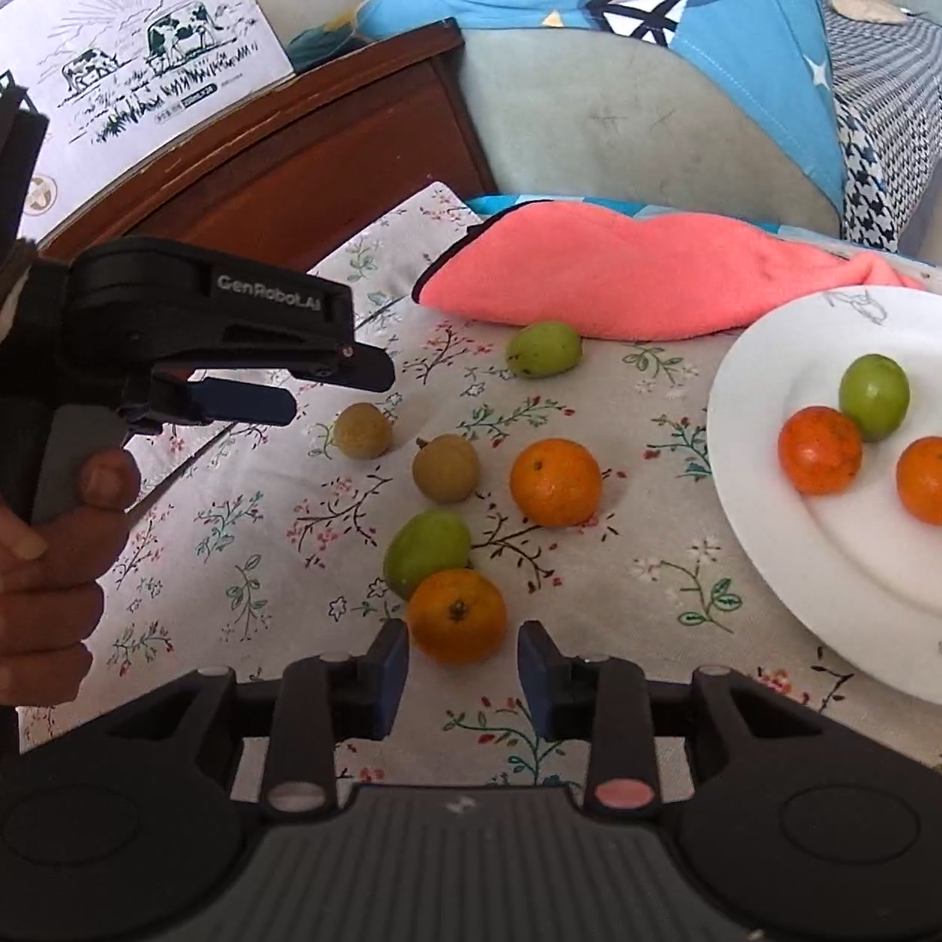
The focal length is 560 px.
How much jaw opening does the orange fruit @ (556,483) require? 3 centimetres
